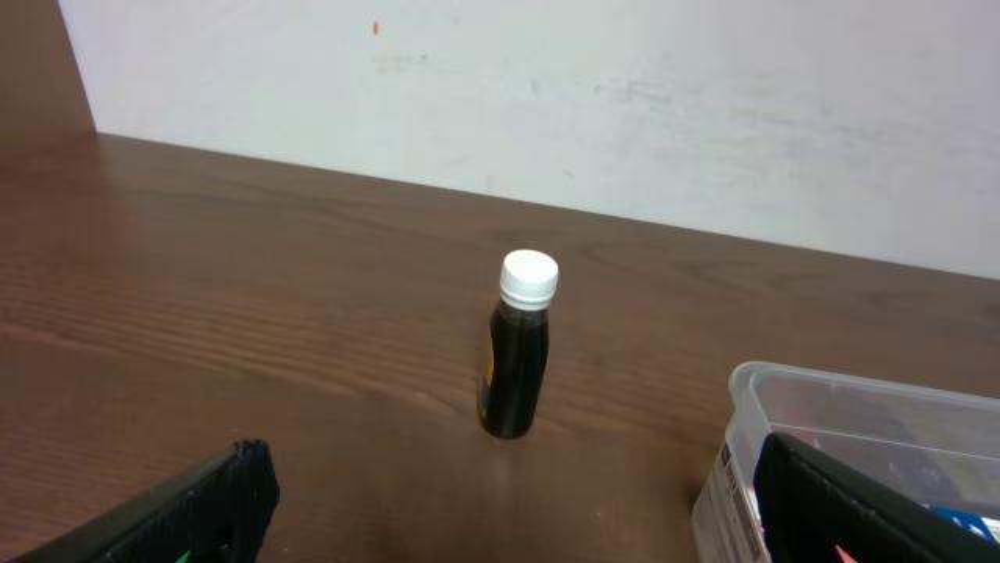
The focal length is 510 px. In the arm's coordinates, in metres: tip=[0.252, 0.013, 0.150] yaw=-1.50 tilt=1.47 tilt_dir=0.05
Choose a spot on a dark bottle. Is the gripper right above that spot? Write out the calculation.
Dark bottle: at (528, 274)
Spot straight below the gripper: below the image
Error right in the image ≈ 0.021 m
Error up in the image ≈ 0.160 m
Image right, in the arm's axes = (cos(yaw), sin(yaw)) = (cos(-1.50), sin(-1.50)) = (0.071, -0.997)
Image up, in the arm's axes = (-sin(yaw), cos(yaw)) = (0.997, 0.071)
Move = error right · image right + error up · image up = 0.021 · (0.071, -0.997) + 0.160 · (0.997, 0.071) = (0.161, -0.010) m
New position = tip + move = (0.252, 0.013) + (0.161, -0.010) = (0.413, 0.003) m
Distance to move = √(0.161² + (-0.010)²) = 0.161 m
Lined up (within 0.02 m)? 0.161 ≥ 0.02, so no
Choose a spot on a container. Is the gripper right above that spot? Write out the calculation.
Container: at (914, 435)
Spot straight below the gripper: below the image
Error right in the image ≈ 0.219 m
Error up in the image ≈ 0.108 m
Image right, in the arm's axes = (cos(yaw), sin(yaw)) = (cos(-1.50), sin(-1.50)) = (0.071, -0.997)
Image up, in the arm's axes = (-sin(yaw), cos(yaw)) = (0.997, 0.071)
Move = error right · image right + error up · image up = 0.219 · (0.071, -0.997) + 0.108 · (0.997, 0.071) = (0.123, -0.211) m
New position = tip + move = (0.252, 0.013) + (0.123, -0.211) = (0.375, -0.198) m
Distance to move = √(0.123² + (-0.211)²) = 0.244 m
Lined up (within 0.02 m)? 0.244 ≥ 0.02, so no
